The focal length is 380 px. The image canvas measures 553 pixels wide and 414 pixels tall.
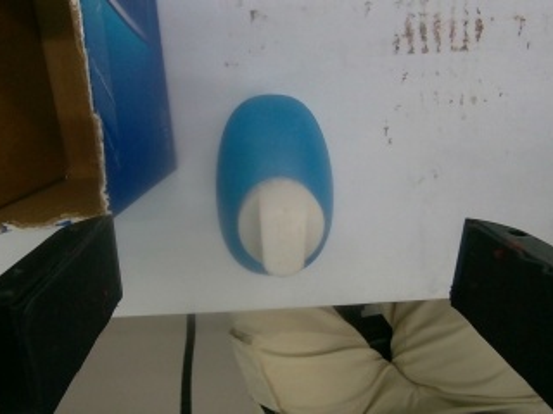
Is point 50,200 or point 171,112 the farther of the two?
point 171,112

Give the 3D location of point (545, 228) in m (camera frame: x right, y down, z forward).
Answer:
(0.243, 0.020, 0.359)

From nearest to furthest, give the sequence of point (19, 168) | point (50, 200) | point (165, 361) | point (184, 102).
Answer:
point (50, 200) → point (19, 168) → point (184, 102) → point (165, 361)

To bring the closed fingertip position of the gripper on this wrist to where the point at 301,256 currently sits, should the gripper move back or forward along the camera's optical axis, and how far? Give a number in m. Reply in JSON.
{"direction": "forward", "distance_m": 0.020}

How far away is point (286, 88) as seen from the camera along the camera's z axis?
302mm

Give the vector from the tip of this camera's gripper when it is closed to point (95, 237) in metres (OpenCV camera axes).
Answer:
(-0.042, -0.001, -0.032)

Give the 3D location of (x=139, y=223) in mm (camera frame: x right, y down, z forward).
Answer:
(-120, 14, 320)

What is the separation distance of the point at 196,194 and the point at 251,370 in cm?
30.7

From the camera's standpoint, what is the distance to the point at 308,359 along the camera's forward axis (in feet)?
1.640

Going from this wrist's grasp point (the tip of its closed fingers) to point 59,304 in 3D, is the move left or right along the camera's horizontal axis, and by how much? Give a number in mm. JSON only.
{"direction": "left", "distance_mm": 41}

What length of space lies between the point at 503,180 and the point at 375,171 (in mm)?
115

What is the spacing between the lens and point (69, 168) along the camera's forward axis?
0.295m

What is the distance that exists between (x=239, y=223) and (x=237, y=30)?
8.01 inches

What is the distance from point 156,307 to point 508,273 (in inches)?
12.46

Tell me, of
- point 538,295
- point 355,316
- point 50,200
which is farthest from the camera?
point 355,316

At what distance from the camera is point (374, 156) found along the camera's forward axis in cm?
32.5

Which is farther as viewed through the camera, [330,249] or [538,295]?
[330,249]

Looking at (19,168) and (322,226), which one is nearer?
(322,226)

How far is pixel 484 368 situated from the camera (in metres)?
0.499

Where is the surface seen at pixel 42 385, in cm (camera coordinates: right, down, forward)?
(-4.0, 3.1, 6.1)

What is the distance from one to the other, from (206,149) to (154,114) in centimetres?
7.1

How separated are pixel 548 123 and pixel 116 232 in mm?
382

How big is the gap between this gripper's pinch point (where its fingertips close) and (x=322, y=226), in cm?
3.3

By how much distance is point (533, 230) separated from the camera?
35.8cm

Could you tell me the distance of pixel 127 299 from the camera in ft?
1.109

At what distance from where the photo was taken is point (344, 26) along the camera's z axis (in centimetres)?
29.5

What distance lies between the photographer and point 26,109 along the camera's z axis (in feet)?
0.801
